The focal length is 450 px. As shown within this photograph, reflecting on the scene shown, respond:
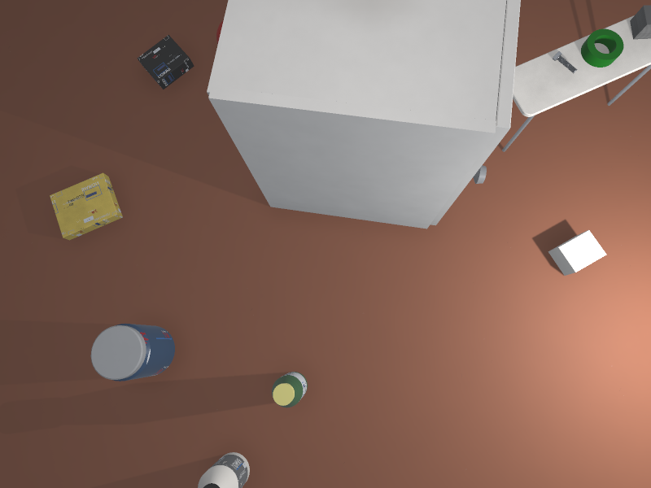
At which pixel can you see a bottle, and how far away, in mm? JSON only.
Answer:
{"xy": [289, 389], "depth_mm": 643}

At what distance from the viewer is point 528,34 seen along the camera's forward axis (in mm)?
892

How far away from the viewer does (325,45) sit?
47.2 centimetres

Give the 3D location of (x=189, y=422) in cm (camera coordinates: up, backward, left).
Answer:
(-30.5, -76.6, 23.3)

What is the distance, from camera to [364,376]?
76.8cm

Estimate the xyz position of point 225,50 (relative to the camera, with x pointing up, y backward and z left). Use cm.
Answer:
(20.5, -47.6, 10.6)

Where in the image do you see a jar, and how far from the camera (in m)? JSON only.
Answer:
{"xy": [132, 351], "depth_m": 0.670}

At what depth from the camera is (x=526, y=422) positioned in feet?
2.431

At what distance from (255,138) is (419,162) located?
0.200m

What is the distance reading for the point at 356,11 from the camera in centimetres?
47.9

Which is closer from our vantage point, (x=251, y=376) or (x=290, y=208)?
(x=251, y=376)

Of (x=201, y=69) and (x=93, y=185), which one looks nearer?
(x=93, y=185)

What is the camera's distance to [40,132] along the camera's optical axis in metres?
0.897

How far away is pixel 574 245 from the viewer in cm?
75.8

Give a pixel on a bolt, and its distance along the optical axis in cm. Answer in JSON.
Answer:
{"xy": [564, 62], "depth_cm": 68.7}

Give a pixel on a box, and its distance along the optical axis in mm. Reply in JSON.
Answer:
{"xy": [577, 253], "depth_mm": 755}

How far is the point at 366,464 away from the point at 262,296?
332mm

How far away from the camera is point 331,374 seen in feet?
2.532

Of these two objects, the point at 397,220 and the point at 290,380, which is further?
the point at 397,220

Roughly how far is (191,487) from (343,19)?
0.737 m

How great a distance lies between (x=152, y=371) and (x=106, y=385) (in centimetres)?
12.6
